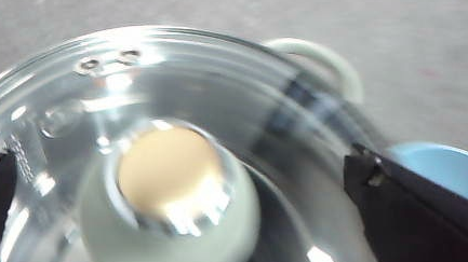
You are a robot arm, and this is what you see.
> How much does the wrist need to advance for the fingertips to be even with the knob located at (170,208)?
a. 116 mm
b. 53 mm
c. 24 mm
c
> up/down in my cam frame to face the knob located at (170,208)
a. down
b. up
a
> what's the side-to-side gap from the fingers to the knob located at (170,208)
Left: 4 mm.
